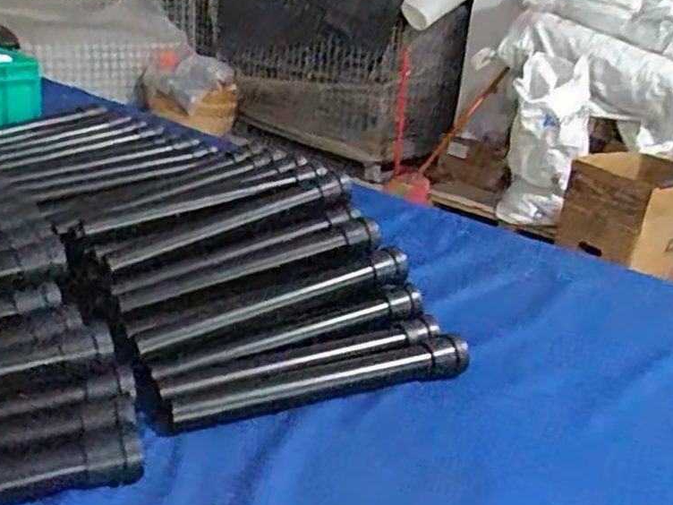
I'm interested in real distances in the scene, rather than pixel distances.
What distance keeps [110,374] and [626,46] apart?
2624mm

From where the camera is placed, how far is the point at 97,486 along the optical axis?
432 mm

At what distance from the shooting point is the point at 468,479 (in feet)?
1.587

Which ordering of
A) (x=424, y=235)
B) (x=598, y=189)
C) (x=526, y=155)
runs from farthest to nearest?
(x=526, y=155), (x=598, y=189), (x=424, y=235)

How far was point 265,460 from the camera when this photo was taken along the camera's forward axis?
18.72 inches

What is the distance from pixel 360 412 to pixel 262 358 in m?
0.087

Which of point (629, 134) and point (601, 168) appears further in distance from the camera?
point (629, 134)

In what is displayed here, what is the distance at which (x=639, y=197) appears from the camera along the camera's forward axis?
202.6cm

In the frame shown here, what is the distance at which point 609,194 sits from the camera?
2.085 m

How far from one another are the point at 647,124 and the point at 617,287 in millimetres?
2026

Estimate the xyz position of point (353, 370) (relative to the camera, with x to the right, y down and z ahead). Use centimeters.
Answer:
(1.3, 9.3, 55.8)

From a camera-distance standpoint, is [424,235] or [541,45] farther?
[541,45]

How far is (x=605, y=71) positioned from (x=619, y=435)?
234.9 cm

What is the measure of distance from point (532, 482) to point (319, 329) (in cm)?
20.6

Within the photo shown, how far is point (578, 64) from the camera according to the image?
7.853 feet

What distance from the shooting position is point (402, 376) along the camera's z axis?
0.571 m

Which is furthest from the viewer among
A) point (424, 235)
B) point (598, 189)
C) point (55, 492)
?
point (598, 189)

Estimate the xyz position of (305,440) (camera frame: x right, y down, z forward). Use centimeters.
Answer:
(-2.2, 13.2, 50.0)

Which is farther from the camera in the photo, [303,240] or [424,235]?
[424,235]

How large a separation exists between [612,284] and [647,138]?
81.79 inches

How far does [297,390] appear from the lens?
534mm

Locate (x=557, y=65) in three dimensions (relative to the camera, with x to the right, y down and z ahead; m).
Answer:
(0.792, -0.667, 2.535)

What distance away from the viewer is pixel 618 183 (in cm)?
206.7
